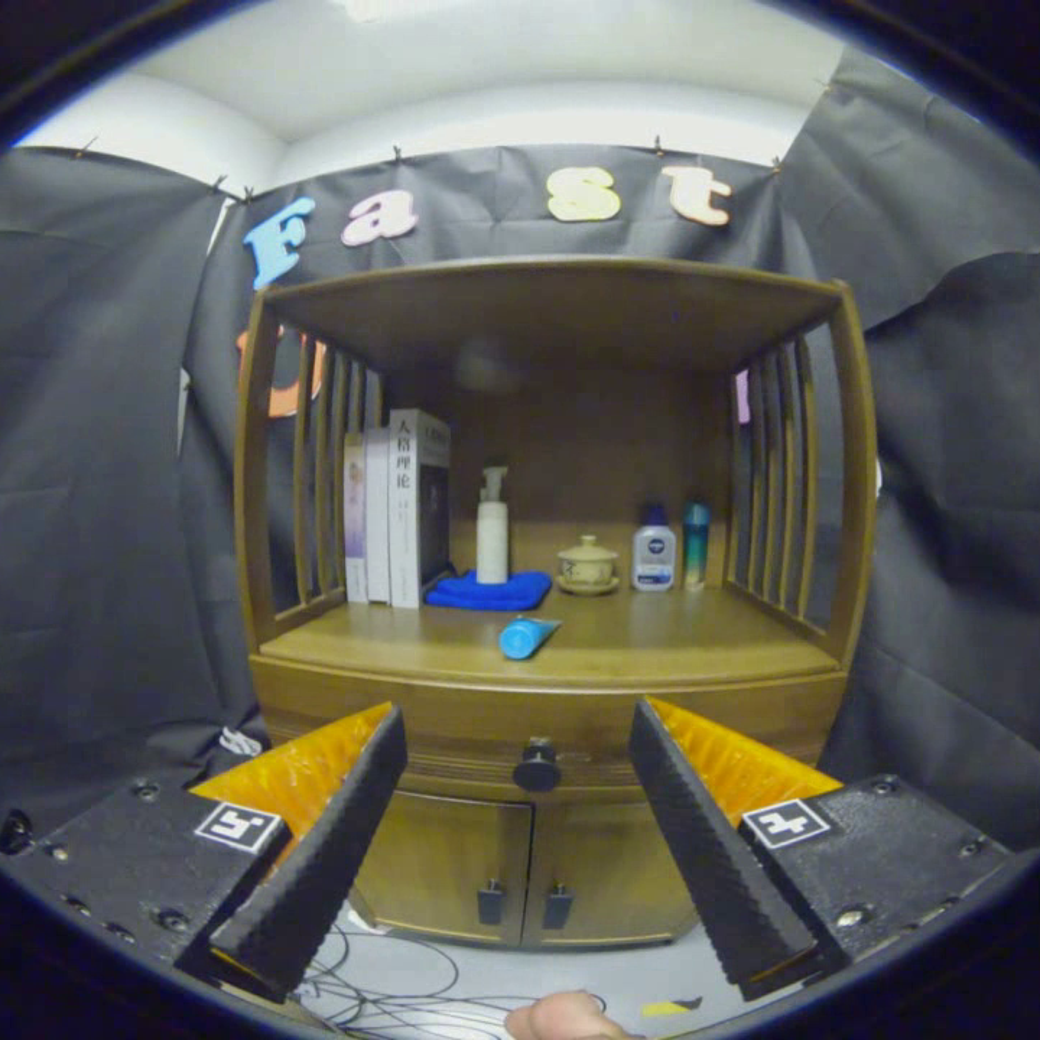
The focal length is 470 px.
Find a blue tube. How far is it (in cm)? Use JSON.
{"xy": [523, 633], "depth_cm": 38.7}
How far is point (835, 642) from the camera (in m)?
0.33
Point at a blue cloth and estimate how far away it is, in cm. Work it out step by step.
Pixel: (458, 594)
Edges: (431, 589), (545, 592)
Apparent size = sqrt((545 - 431)**2 + (592 - 589)**2) = 114 px
Real size ~ 14.3 cm
Depth = focal length * real size / apparent size = 470 * 14.3 / 114 = 59.0 cm
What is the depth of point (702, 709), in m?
0.33
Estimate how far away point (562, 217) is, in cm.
99.3
